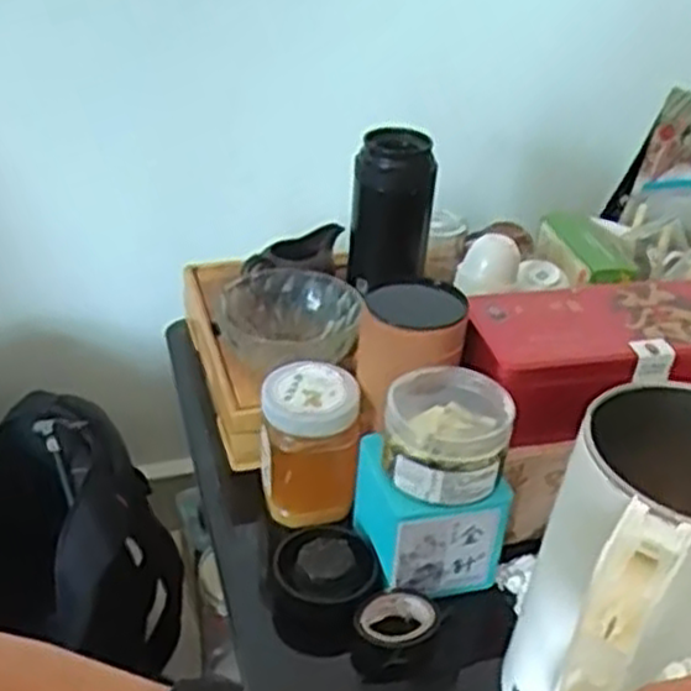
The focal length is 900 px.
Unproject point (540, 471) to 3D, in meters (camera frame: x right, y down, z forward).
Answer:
(0.140, 0.090, 0.642)

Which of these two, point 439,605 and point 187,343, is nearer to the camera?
point 439,605

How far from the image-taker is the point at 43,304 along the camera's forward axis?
1332 millimetres

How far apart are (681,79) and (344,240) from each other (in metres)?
0.557

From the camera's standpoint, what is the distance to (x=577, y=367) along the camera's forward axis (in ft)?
2.019

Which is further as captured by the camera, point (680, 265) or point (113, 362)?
point (113, 362)

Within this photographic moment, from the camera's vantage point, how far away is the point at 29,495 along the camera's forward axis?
3.097 ft

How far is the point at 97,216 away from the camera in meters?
1.088

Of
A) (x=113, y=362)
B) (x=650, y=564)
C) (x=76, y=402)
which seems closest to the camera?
(x=650, y=564)

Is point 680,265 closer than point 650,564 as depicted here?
No

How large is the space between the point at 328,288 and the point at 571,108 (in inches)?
20.51

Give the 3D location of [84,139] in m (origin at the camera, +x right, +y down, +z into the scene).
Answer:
(-0.251, -0.198, 0.871)

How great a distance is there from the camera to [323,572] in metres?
0.602

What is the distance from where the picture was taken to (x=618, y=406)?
0.498m

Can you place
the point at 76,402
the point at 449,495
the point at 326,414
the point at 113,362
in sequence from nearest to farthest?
the point at 449,495 < the point at 326,414 < the point at 76,402 < the point at 113,362

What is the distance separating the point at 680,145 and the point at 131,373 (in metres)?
0.732

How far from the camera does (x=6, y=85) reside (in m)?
0.738

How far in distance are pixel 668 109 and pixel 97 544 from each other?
839 mm

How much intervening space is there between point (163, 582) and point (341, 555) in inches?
13.76

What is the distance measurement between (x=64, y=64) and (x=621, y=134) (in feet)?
2.484

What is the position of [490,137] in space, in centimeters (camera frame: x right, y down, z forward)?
(17.8, -25.5, 111.3)

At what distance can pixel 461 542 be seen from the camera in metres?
0.600

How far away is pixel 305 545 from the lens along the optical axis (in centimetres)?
62.1
